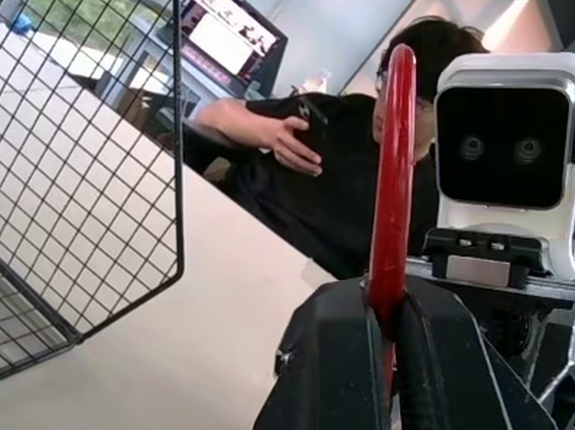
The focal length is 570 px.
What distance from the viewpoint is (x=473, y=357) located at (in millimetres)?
68

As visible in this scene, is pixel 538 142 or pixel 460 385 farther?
pixel 538 142

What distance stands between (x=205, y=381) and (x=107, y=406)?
72mm

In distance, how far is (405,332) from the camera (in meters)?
0.08

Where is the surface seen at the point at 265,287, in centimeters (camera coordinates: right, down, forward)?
(-1.9, 6.4, 50.1)

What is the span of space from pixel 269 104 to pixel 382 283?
1122 mm

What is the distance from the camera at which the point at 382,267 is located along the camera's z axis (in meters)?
0.09

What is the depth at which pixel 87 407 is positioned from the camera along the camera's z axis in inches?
10.56

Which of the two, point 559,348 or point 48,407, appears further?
point 48,407

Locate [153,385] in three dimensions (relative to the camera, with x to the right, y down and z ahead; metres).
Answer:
(-0.072, 0.092, 0.308)

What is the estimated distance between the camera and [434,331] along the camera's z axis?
0.240 feet

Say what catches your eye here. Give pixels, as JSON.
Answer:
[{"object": "seated person", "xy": [330, 185]}]

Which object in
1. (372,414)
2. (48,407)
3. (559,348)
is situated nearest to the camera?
(372,414)

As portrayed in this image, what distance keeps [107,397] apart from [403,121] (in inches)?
9.68

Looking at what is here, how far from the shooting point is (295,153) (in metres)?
1.08

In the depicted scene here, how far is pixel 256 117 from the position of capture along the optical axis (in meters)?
1.15

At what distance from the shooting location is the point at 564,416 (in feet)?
0.48
